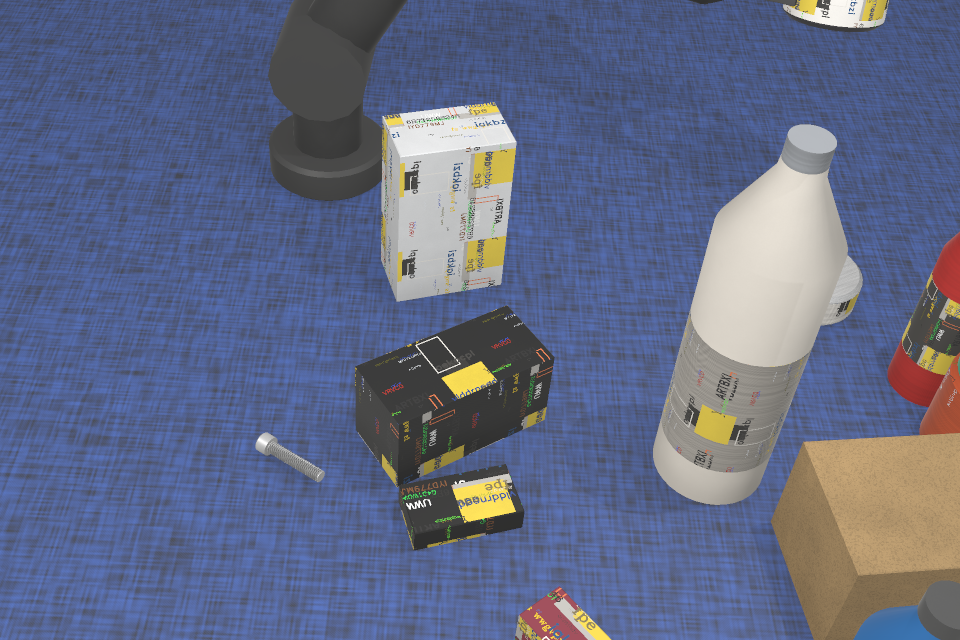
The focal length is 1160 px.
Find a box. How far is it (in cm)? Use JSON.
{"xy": [460, 506], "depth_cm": 84.9}
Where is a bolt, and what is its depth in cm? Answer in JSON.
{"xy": [287, 456], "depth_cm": 88.4}
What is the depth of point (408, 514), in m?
0.841
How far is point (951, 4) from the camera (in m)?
1.491
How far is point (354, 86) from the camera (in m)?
1.037
